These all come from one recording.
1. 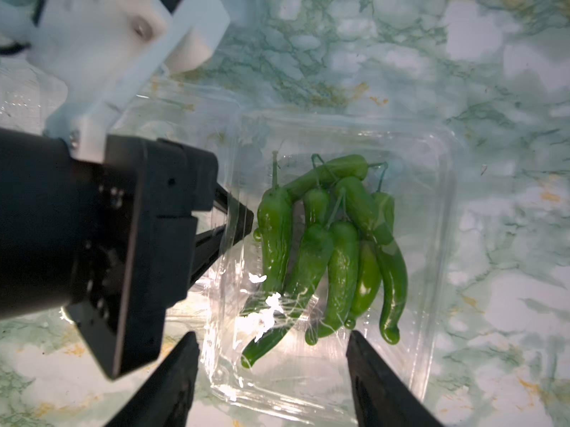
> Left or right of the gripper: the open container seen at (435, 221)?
Easy: right.
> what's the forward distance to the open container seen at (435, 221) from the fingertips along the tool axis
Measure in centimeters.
11 cm from the fingertips.
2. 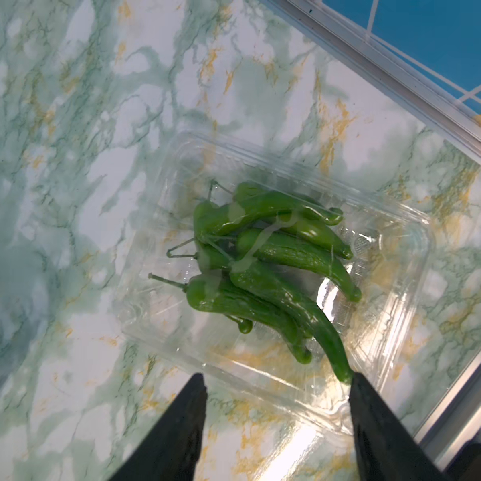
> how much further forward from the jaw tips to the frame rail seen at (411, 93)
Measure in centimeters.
18 cm ahead.
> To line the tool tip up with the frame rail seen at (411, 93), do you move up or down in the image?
I'd say up.
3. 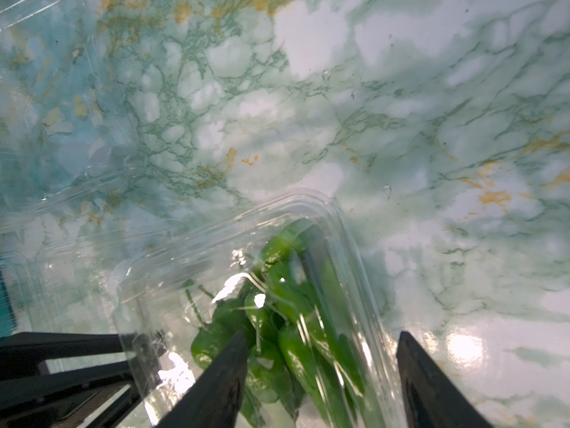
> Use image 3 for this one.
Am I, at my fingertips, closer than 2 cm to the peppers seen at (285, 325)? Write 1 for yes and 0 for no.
0
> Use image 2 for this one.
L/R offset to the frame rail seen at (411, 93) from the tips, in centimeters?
Something like 11 cm to the right.
